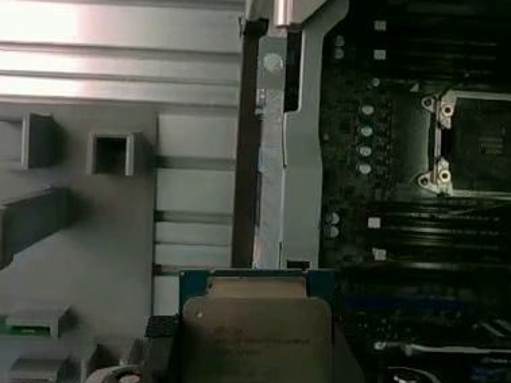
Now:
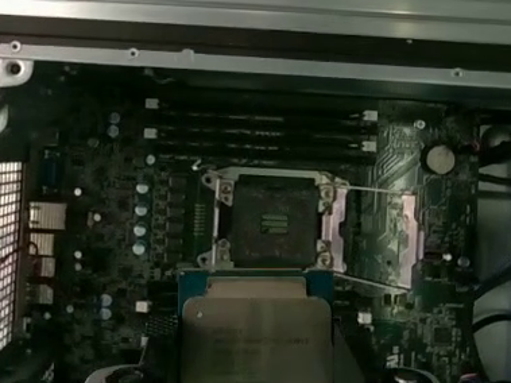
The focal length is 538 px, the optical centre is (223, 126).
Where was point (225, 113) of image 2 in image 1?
[443, 39]
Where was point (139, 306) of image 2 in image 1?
[372, 222]
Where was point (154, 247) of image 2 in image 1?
[375, 168]
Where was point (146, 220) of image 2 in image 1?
[369, 141]
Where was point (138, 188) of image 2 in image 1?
[363, 109]
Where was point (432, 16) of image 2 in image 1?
out of view
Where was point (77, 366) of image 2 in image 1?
hidden
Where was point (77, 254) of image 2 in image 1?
hidden
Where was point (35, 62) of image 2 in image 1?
out of view
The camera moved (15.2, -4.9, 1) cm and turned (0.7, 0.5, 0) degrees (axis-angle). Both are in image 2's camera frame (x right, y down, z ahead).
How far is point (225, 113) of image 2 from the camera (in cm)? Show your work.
Match in image 1: (443, 39)
Lens distortion: small
Without the rotation = (443, 39) rotated by (-0.7, -0.5, 0) degrees = (437, 46)
Disparity in x = 437 − 225 = 212 px
Pixels from centre = 437 − 223 = 214 px
Depth = (focal length × move right − pixels from centre × move ahead) / disparity = (538 × 15.2 − 214 × 1) / 212 = (8177.6 − 214) / 212 = 7963.6 / 212 = 37.6 cm
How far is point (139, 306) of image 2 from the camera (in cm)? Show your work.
Match in image 1: (372, 222)
Lens distortion: small
Without the rotation = (372, 222) rotated by (-0.7, -0.5, 0) degrees = (367, 229)
Disparity in x = 367 − 139 = 228 px
Pixels from centre = 367 − 223 = 144 px
Depth = (focal length × move right − pixels from centre × move ahead) / disparity = (538 × 15.2 − 144 × 1) / 228 = (8177.6 − 144) / 228 = 8033.6 / 228 = 35.2 cm
